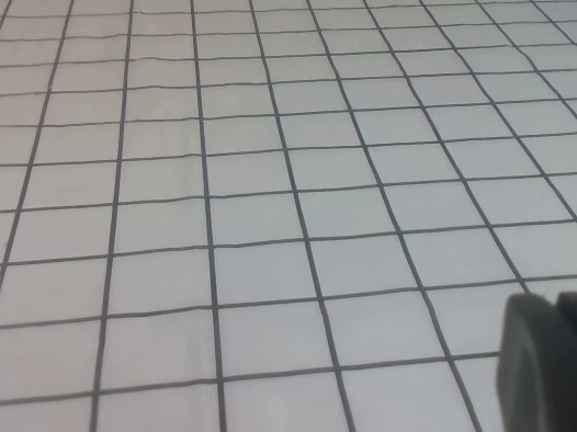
The z-distance from the camera to the spot at (155, 329) is 30.6cm.
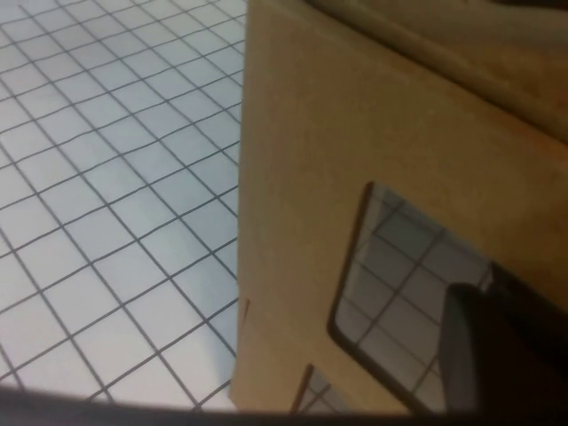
The z-distance from the camera to the spot at (125, 216) is 47.1cm.
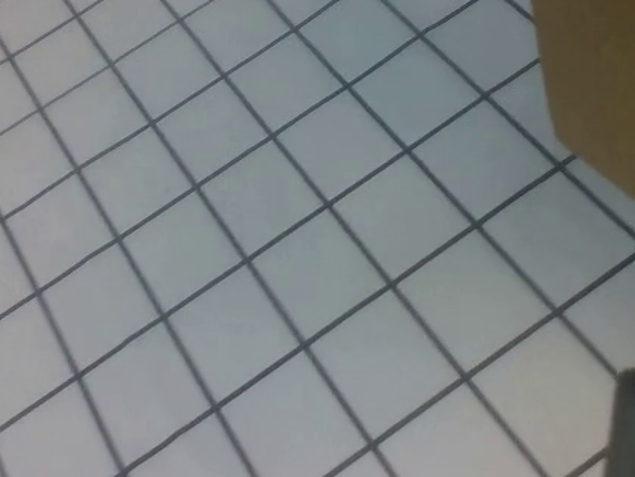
The z-distance from the camera to the spot at (383, 165) is 38.9cm.
